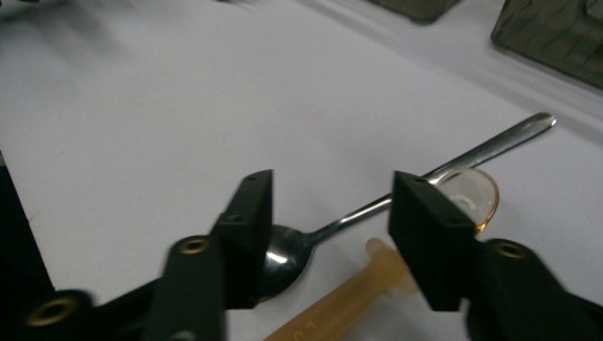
Input: Depth reading at pixel (406, 73)? Give it in centimetres. Reply in plain English.
Output: Depth: 18.8 cm.
Input: Q: distance between pixel (306, 317) and pixel (265, 313)? Give it in centimetres. Reply in plain English.
Output: Close to 1.9 cm.
Input: Work out how far pixel (404, 104) is from the camera's viewpoint. Give it in centimetres. Reply in plain English.
Output: I'd say 17.5 cm.
Input: Estimate depth: pixel (306, 317). Give it in centimetres. Reply in plain English.
Output: That's 12.2 cm.
Input: How long would a straight line from pixel (406, 73) to pixel (428, 283) be? Give it in centimetres. Reply in plain English.
Output: They're about 14.5 cm apart.
Input: Which is the closer of the two, pixel (428, 283) or pixel (265, 313)? Reply in plain English.
Output: Closer: pixel (428, 283)
Input: How far does pixel (413, 141) lie from the point of view of this shot? Give it in centimetres. Reply in plain English.
Output: It's roughly 16.2 cm from the lens.
